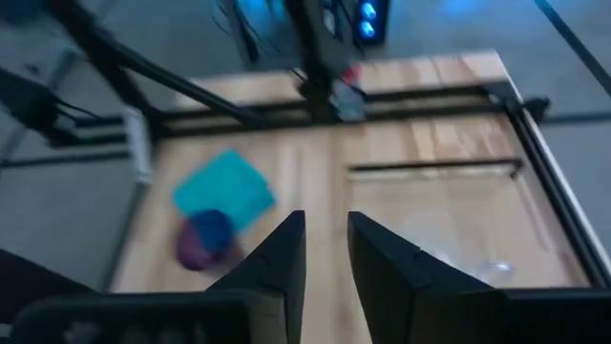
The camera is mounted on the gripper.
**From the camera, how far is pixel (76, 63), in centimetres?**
Around 248.5 cm.

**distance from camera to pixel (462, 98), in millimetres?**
Close to 636 mm.

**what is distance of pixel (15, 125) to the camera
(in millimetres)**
That's 2166 mm.

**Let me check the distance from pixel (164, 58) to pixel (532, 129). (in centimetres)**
Roughly 248.6 cm in a straight line.

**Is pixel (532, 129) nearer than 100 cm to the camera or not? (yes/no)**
Yes.

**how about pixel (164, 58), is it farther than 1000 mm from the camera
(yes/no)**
Yes.

